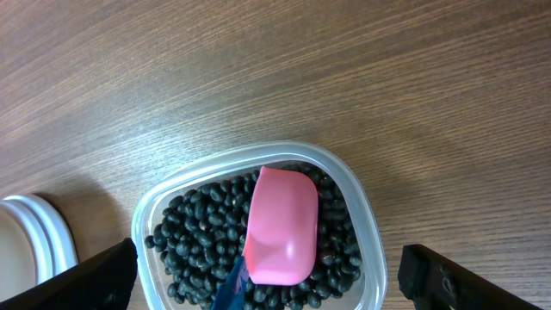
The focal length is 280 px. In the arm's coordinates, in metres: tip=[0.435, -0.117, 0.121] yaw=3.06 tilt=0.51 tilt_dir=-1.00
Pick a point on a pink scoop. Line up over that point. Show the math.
Pink scoop: at (281, 231)
Going straight down, the gripper lands at: (314, 208)
Error right in the picture ≈ -0.016 m
Error up in the picture ≈ -0.011 m
Picture right, in the arm's axes = (cos(yaw), sin(yaw)) = (cos(3.06), sin(3.06)) = (-0.997, 0.082)
Picture up, in the arm's axes = (-sin(yaw), cos(yaw)) = (-0.082, -0.997)
Move = error right · picture right + error up · picture up = -0.016 · (-0.997, 0.082) + (-0.011) · (-0.082, -0.997) = (0.017, 0.010) m
Target = tip + move = (0.435, -0.117) + (0.017, 0.010) = (0.452, -0.107) m
Distance to move = √(0.017² + 0.010²) = 0.01972 m
Already lined up (within 0.02 m)? 0.01972 < 0.02, so yes
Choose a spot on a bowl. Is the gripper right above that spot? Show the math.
Bowl: at (217, 167)
Going straight down, the gripper lands at: (314, 208)
Error right in the picture ≈ -0.062 m
Error up in the picture ≈ 0.023 m
Picture right, in the arm's axes = (cos(yaw), sin(yaw)) = (cos(3.06), sin(3.06)) = (-0.997, 0.082)
Picture up, in the arm's axes = (-sin(yaw), cos(yaw)) = (-0.082, -0.997)
Move = error right · picture right + error up · picture up = -0.062 · (-0.997, 0.082) + 0.023 · (-0.082, -0.997) = (0.060, -0.028) m
Target = tip + move = (0.435, -0.117) + (0.060, -0.028) = (0.495, -0.145) m
Distance to move = √(0.060² + (-0.028)²) = 0.066 m
Lined up (within 0.02 m)? 0.066 ≥ 0.02, so no
